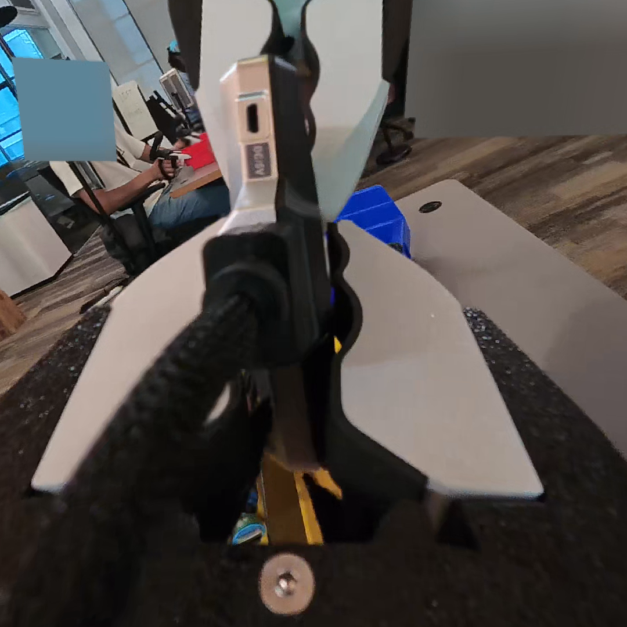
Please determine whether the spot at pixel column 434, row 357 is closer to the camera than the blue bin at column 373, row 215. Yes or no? Yes.
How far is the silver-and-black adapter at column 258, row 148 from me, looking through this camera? 93 mm.
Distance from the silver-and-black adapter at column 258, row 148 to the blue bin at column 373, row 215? 540 mm.
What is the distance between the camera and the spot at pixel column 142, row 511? 58 mm.
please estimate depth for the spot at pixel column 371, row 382 81 mm.
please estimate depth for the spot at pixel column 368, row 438 72 mm.
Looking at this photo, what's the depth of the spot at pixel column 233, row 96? 96 mm.
